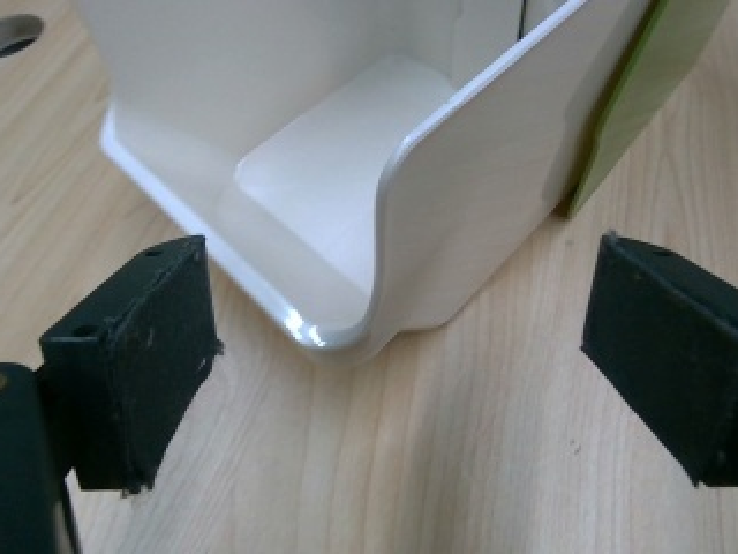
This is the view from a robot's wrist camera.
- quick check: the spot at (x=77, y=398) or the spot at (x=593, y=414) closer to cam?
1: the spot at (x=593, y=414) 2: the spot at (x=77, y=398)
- 2
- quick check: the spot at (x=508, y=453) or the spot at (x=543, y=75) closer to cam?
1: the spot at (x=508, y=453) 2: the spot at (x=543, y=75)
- 2
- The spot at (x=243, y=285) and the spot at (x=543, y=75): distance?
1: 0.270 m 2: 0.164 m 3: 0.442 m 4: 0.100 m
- 4
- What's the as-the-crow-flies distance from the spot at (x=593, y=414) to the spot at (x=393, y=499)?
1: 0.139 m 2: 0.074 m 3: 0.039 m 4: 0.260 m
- 2
